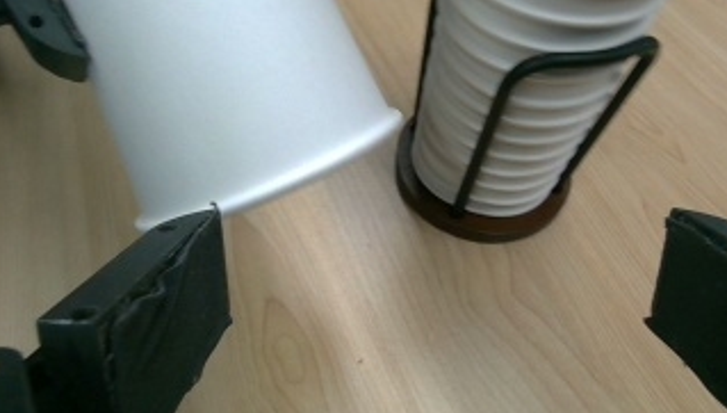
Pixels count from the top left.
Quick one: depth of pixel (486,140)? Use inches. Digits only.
8.3
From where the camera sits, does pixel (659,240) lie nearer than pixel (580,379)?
no
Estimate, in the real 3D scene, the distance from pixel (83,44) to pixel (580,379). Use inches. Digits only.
9.4
